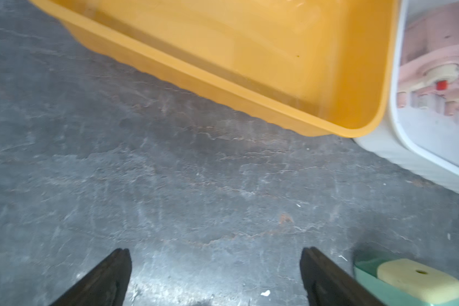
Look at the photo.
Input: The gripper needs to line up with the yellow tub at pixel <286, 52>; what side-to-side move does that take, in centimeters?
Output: 9.9 centimeters right
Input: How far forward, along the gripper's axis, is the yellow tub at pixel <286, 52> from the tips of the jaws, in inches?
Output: 8.6 inches
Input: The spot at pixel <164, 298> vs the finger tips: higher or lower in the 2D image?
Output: lower
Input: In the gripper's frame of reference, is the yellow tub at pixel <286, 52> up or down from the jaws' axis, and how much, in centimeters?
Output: 8.8 centimeters up
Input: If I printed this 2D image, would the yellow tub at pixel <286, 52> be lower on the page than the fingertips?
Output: no
